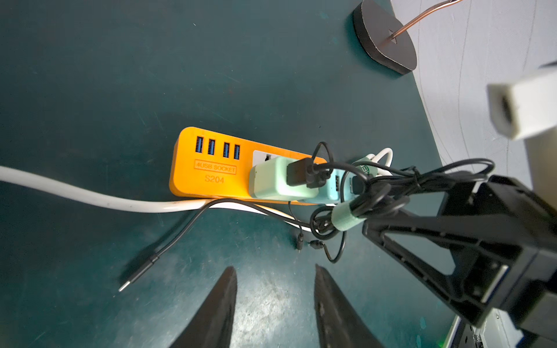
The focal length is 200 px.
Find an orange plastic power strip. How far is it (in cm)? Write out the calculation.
Location: (215, 158)
Opposite edges: (231, 197), (245, 139)
Apparent size = √((245 - 231)² + (197 - 139)²) = 60 px
Actual size ≈ 4.6 cm
Distance = focal length · actual size / apparent size = 200 · 4.6 / 60 = 15.3 cm
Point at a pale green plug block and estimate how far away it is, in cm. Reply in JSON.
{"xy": [269, 186], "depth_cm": 13.6}
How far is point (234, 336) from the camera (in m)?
0.17
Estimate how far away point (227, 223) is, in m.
0.18
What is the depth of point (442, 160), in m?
0.53
